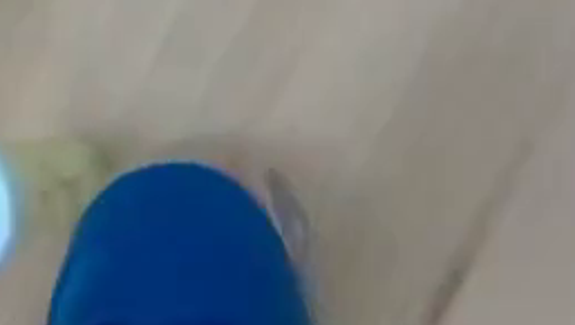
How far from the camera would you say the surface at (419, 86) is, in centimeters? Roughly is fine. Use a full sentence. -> Looking through the camera, the surface at (419, 86) is about 17cm away.
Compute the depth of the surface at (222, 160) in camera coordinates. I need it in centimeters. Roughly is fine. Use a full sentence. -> The distance from the camera to the surface at (222, 160) is 18cm.
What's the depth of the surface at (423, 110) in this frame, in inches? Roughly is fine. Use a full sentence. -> The z-distance from the camera to the surface at (423, 110) is 7in.
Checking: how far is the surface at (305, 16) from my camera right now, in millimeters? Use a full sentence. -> Relative to the camera, the surface at (305, 16) sits at a depth of 175mm.
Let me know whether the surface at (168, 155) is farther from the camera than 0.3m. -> no
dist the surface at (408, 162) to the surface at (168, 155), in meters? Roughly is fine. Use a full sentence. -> The distance separating the surface at (408, 162) and the surface at (168, 155) is roughly 0.06m.
